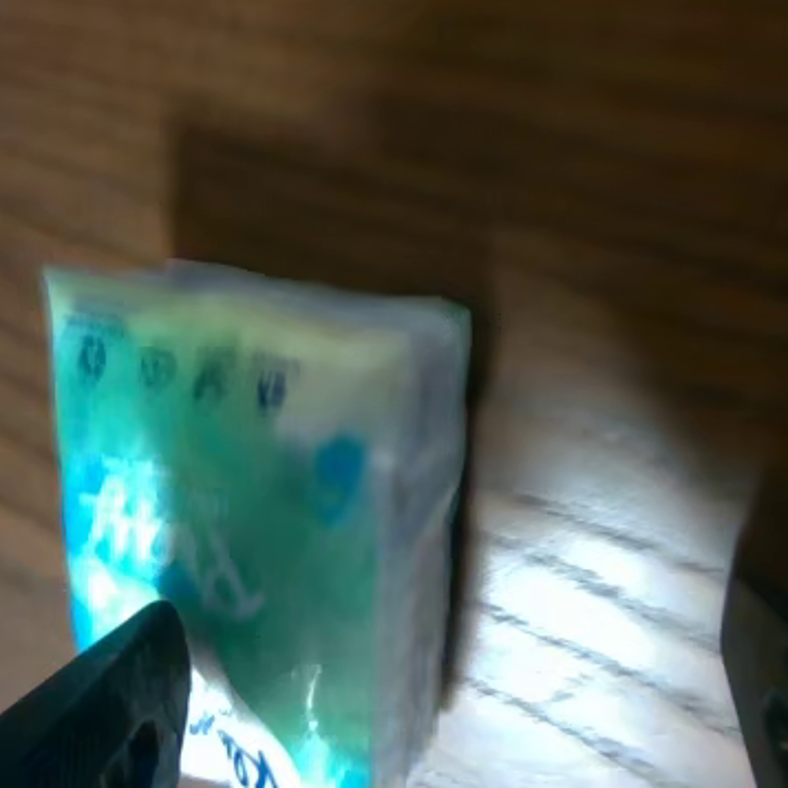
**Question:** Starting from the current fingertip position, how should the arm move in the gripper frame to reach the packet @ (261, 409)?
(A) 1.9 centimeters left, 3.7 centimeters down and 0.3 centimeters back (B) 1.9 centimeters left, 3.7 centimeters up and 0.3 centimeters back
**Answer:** B

